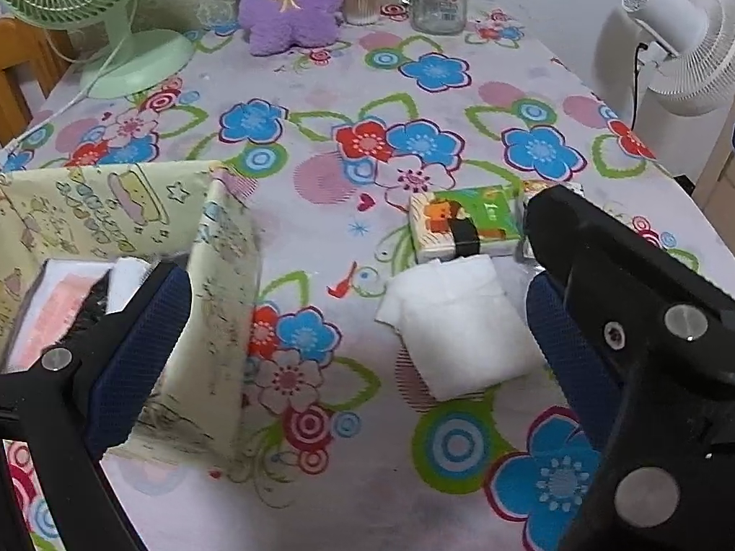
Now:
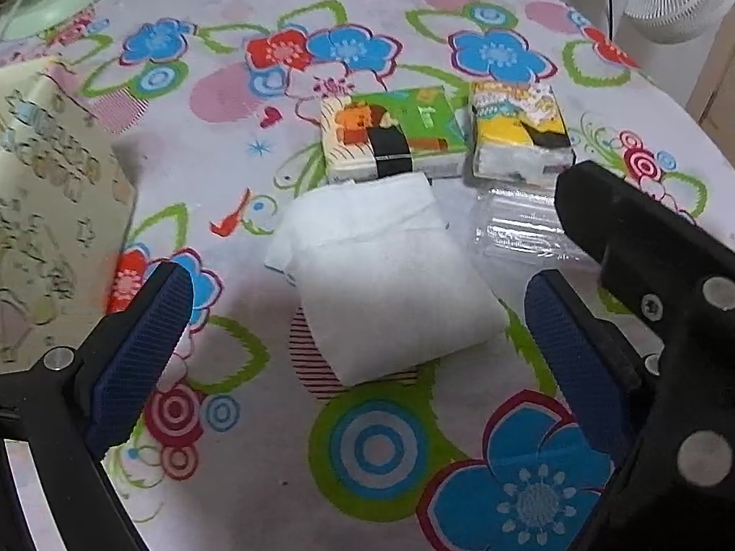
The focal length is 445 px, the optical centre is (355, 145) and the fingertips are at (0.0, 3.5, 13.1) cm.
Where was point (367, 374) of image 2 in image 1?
[451, 395]
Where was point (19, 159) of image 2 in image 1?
[213, 248]
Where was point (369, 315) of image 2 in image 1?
[455, 354]
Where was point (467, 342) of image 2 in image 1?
[517, 373]
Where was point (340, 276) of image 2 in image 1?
[433, 328]
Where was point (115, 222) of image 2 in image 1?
[252, 285]
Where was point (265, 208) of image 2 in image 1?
[370, 277]
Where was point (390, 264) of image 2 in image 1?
[466, 320]
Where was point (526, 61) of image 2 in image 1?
[563, 156]
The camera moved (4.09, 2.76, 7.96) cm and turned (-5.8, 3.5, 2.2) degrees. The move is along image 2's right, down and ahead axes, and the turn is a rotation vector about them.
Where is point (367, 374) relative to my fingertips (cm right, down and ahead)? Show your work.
Match in image 1: (451, 395)
Lens distortion: too large to triangulate
Depth ≈ 14.9 cm
Right of the camera ≈ 0.4 cm
Down from the camera ≈ 8.5 cm
From the fingertips = (right, down, depth) - fingertips = (0.4, 8.5, 14.9) - (0.0, 3.5, 13.1) = (0.4, 5.0, 1.8) cm
Between the fingers? no
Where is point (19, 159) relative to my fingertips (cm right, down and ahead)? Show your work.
Match in image 1: (213, 248)
Lens distortion: too large to triangulate
Depth ≈ 12.6 cm
Right of the camera ≈ -12.1 cm
Down from the camera ≈ 0.5 cm
From the fingertips = (right, down, depth) - fingertips = (-12.1, 0.5, 12.6) - (0.0, 3.5, 13.1) = (-12.1, -3.0, -0.5) cm
Between the fingers? no
